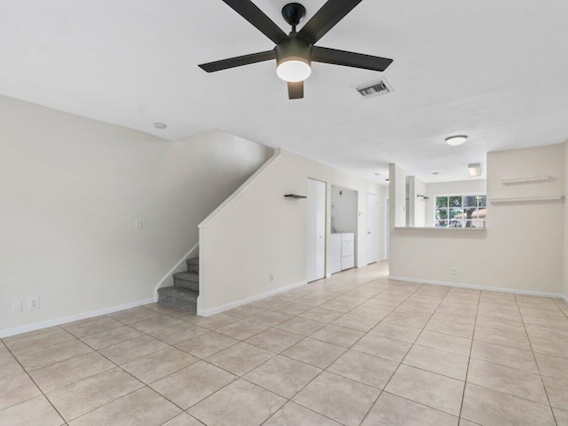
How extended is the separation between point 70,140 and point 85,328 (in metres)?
2.18

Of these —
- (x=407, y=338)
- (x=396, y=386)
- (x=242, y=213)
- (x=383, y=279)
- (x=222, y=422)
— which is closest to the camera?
(x=222, y=422)

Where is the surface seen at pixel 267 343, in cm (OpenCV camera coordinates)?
(-16, 130, 282)

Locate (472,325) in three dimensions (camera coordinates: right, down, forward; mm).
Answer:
(2208, 1315, 3187)

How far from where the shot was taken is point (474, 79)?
2398 mm

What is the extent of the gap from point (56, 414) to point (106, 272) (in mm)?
2186

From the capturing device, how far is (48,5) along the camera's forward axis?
1.73 metres

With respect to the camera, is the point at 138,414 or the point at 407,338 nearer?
the point at 138,414

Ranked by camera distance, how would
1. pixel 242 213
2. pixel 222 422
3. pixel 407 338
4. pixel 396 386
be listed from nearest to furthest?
pixel 222 422 → pixel 396 386 → pixel 407 338 → pixel 242 213

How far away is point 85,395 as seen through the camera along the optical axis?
2.04m

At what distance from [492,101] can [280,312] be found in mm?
3454

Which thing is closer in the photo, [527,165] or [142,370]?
[142,370]

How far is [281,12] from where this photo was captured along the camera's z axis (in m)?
1.71

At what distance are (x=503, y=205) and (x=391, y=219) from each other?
1920 mm

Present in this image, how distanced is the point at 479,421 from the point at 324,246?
441 centimetres

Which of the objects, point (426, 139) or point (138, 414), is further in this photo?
point (426, 139)

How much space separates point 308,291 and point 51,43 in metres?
4.32

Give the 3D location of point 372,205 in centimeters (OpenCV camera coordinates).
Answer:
(258, -23, 800)

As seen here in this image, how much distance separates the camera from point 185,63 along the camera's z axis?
2308 millimetres

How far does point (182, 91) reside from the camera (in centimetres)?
280

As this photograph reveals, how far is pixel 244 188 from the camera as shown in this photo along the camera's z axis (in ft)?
13.9

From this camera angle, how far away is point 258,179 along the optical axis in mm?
4408

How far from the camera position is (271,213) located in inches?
183
